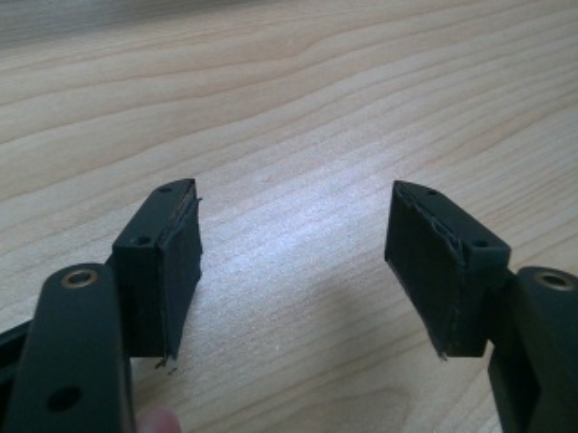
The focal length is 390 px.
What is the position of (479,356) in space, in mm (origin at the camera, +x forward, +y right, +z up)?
(80, 38, -28)

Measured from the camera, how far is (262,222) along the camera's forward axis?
121 millimetres

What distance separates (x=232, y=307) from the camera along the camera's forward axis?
0.107m

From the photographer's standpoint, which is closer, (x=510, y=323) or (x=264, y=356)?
(x=510, y=323)

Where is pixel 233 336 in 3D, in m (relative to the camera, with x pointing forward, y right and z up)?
(0.103, -0.015, -0.032)

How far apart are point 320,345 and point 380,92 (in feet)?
0.345

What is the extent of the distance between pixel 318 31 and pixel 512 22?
11.7 centimetres

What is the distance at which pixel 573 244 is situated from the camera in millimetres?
150

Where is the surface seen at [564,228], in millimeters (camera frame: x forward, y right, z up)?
(153, 104, -4)

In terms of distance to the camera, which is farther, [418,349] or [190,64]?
[190,64]

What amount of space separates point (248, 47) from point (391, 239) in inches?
3.87

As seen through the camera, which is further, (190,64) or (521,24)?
(521,24)

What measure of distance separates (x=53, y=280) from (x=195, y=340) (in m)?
0.043

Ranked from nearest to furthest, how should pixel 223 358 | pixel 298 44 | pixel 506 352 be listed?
pixel 506 352 → pixel 223 358 → pixel 298 44

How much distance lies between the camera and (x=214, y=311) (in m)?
0.105

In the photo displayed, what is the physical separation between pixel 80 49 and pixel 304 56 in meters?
0.084

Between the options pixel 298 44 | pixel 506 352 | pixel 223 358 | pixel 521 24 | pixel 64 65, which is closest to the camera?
pixel 506 352

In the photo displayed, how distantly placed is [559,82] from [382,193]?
0.428 ft

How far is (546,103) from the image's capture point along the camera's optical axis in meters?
0.188

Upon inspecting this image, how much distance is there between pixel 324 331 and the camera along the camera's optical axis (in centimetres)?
11.1

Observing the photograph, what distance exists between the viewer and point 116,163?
0.117 m

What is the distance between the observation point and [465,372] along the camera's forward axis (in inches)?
4.55

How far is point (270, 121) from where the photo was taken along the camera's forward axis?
140 mm
